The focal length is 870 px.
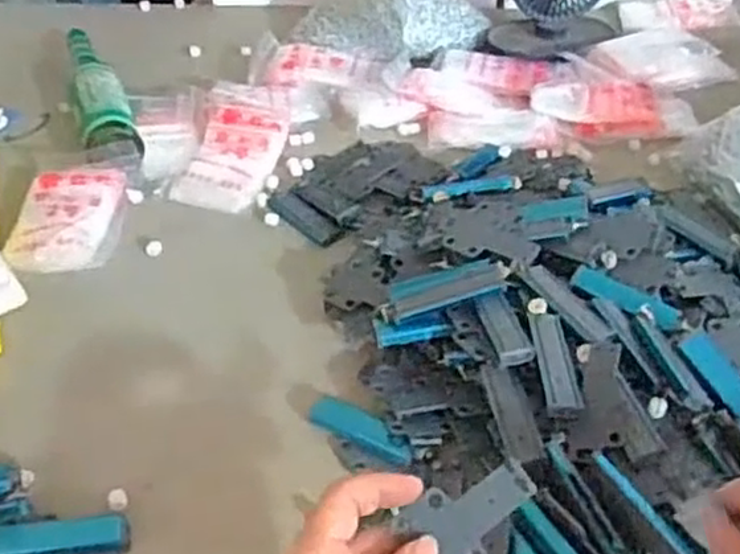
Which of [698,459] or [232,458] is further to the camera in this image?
[232,458]

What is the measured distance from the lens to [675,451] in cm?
49.5

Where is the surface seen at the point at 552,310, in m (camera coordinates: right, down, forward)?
(0.120, 0.021, 0.560)

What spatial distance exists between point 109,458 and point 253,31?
553 millimetres

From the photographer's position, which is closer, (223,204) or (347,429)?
(347,429)

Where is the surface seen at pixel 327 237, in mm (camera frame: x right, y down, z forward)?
(-32, -33, 708)

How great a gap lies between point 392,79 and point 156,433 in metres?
0.409

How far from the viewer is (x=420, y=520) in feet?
1.366

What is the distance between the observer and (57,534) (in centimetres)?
51.3

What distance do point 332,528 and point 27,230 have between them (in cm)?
41.7

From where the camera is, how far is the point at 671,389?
1.707ft

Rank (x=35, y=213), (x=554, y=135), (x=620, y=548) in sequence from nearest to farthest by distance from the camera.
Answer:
(x=620, y=548), (x=35, y=213), (x=554, y=135)

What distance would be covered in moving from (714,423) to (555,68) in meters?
0.483

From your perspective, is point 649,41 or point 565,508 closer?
point 565,508

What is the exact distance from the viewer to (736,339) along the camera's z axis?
1.804ft

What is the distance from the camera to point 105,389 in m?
0.620

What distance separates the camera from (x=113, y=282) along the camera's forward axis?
27.15 inches

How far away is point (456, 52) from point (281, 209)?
0.290 m

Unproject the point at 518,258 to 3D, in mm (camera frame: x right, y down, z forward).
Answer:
(105, -13, 602)

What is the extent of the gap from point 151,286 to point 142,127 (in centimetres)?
19.7

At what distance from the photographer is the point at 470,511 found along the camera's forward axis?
1.362 ft

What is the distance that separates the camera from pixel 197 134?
0.813m

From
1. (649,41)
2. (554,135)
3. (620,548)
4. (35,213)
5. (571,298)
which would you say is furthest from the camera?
(649,41)
